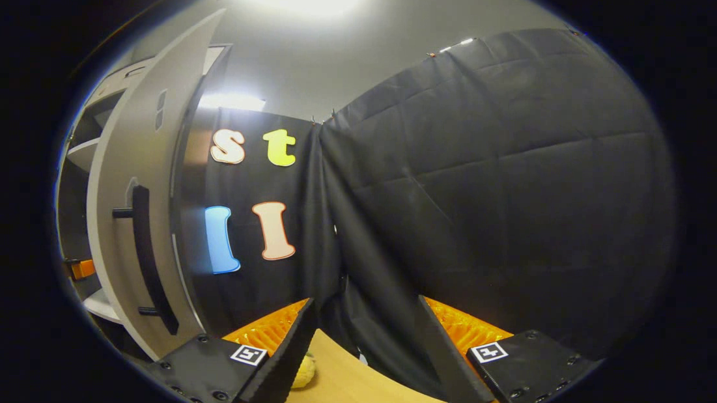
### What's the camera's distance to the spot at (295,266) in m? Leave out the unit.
0.922

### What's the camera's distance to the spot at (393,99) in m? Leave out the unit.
0.773

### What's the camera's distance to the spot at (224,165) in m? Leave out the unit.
0.773

